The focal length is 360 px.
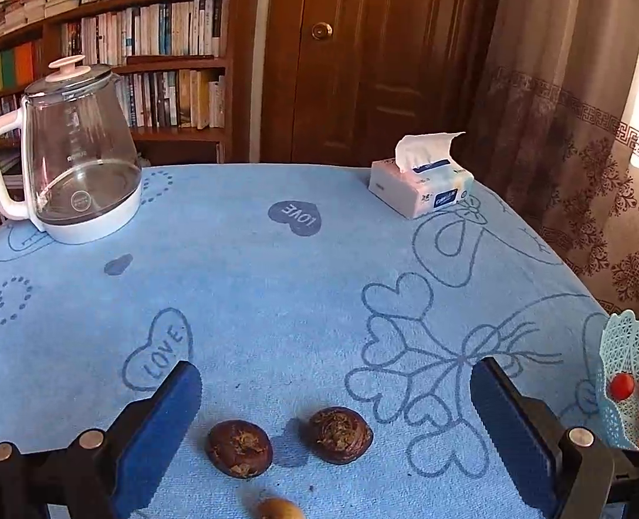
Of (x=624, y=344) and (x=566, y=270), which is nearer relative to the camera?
(x=624, y=344)

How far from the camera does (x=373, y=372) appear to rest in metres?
0.269

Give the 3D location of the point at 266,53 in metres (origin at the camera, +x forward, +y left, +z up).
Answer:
(1.174, 0.203, 0.761)

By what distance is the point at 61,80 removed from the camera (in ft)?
0.882

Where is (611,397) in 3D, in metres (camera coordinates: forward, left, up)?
(0.240, -0.276, -0.132)

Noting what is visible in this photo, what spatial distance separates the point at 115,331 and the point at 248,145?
1196 millimetres

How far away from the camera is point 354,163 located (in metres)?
1.401

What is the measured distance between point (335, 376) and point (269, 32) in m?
1.274

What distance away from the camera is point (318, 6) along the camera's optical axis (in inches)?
41.66

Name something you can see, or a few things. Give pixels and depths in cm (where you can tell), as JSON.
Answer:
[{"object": "tissue box", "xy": [421, 184], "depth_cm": 43.4}, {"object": "small tan fruit", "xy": [281, 516], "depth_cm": 15.9}, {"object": "glass kettle", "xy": [75, 156]}, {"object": "light teal lattice basket", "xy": [633, 344], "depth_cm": 26.6}]

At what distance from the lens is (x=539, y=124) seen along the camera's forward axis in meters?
0.805

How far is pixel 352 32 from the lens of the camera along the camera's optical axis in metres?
1.110

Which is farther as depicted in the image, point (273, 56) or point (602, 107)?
point (273, 56)

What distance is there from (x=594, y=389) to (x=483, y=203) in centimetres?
32.8

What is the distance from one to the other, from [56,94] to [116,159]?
4.32 inches

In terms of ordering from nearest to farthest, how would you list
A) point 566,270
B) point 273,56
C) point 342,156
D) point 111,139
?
1. point 111,139
2. point 566,270
3. point 273,56
4. point 342,156

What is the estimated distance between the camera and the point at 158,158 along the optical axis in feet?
4.270

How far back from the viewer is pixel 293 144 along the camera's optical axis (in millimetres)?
1380
